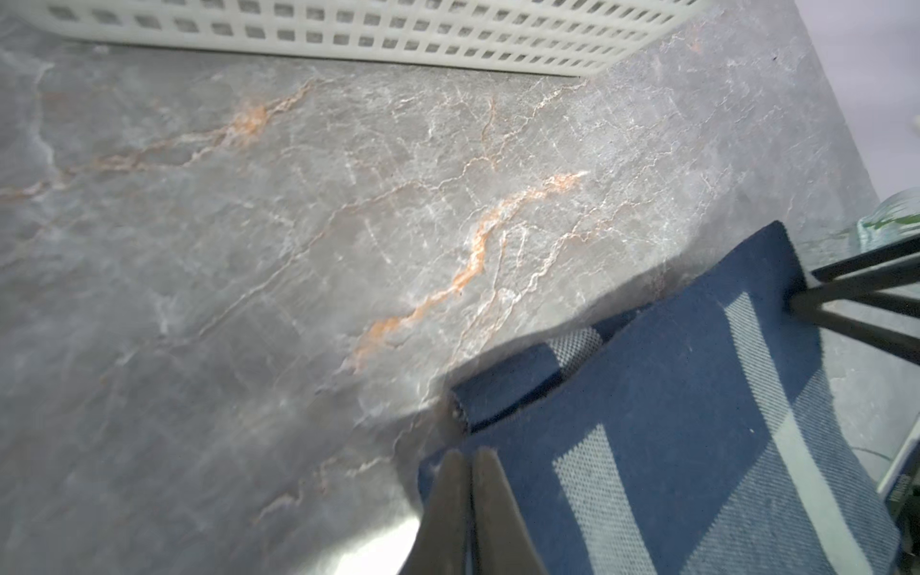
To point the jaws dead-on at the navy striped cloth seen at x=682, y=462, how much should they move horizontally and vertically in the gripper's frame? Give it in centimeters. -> 11.1 centimeters right; 6.1 centimeters down
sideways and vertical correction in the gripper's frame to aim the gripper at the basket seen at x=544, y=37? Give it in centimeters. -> 4.2 centimeters right; 11.9 centimeters up
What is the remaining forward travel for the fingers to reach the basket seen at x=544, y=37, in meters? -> 0.137 meters
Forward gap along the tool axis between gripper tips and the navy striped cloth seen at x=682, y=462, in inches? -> 1.8 inches
